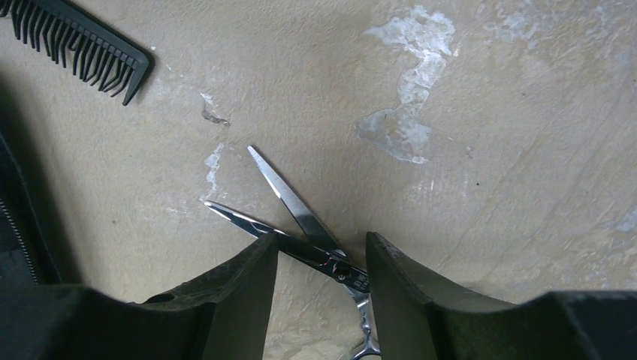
[request] What's the spacing between the jaw tips and the black comb in meters? Tell me briefly.
[reply] It's 0.140 m.
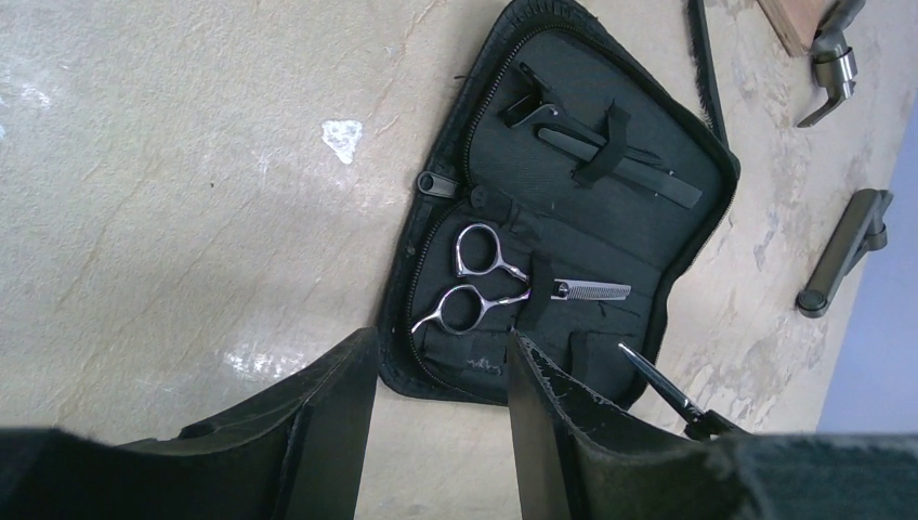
[request] What's the spacing between the jaw tips and the scissors at (572, 289) in meters? Tell me briefly.
[reply] It's 0.137 m.
